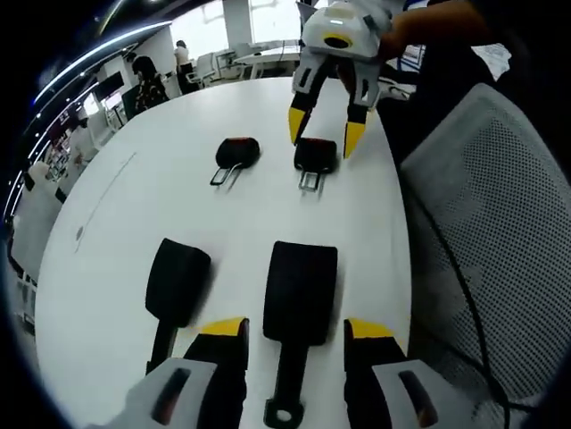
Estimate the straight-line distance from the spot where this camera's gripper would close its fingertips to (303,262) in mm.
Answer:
37

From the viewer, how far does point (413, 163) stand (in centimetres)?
20.7

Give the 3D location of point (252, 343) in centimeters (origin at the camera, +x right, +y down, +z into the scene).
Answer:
(-3.3, 9.3, 12.7)

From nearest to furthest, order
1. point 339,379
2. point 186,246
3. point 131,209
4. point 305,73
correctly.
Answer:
1. point 339,379
2. point 186,246
3. point 305,73
4. point 131,209

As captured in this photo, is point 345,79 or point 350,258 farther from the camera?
point 345,79

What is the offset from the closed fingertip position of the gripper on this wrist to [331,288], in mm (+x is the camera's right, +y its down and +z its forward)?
(23, -16, 7)

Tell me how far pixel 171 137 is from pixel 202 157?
159mm

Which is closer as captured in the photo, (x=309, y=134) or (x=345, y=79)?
(x=345, y=79)

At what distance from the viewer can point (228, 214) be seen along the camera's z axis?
7.63 inches

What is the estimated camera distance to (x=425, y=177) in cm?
18.3

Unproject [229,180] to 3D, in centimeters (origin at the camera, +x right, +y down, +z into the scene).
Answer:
(-7.9, -5.7, 22.1)

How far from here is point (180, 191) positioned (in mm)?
218

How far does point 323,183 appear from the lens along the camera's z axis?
209mm

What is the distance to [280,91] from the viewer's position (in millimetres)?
387

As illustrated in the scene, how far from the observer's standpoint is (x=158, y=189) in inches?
8.94

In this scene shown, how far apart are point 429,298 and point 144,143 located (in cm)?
60.5

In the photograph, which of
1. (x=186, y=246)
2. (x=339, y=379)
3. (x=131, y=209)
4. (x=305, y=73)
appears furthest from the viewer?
(x=131, y=209)

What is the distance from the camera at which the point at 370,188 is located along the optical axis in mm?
203

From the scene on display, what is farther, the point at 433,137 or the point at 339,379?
the point at 433,137

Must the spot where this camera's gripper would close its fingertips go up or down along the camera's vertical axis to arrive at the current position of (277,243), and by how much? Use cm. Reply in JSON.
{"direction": "up", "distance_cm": 4.5}

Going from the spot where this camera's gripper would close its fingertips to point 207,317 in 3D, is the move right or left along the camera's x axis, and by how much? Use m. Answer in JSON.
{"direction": "left", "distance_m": 0.078}

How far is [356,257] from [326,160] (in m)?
0.11

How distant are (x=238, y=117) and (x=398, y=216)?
1.082 feet

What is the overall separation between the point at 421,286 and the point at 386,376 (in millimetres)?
145

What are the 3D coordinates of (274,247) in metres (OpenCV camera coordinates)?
(-0.014, 0.016, 0.140)

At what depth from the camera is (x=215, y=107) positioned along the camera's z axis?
36.7cm

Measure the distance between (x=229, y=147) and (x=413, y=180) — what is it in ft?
0.79
